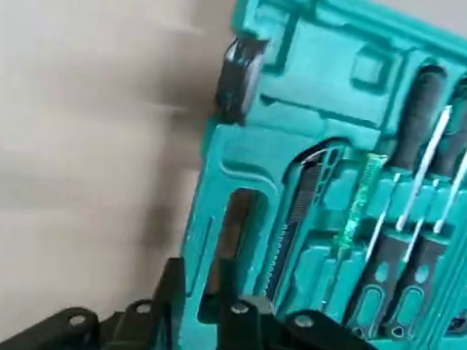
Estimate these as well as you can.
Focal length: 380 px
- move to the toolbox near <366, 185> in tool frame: 11.0 cm right / 1.4 cm up / 12.6 cm forward.
